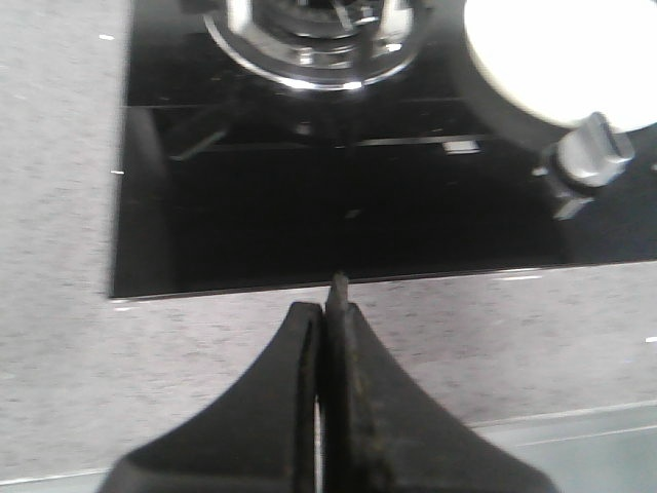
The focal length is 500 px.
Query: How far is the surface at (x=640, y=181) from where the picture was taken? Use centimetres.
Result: Around 36.0 centimetres.
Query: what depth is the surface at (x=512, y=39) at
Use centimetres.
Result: It's 41.2 centimetres away.
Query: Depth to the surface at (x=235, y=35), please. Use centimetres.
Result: 37.3 centimetres from the camera.
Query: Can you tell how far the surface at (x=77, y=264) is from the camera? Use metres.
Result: It's 0.290 metres away.
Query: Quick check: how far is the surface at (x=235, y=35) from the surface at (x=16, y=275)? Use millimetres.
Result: I'd say 217 millimetres.
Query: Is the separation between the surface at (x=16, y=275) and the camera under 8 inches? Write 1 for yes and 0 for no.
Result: 0
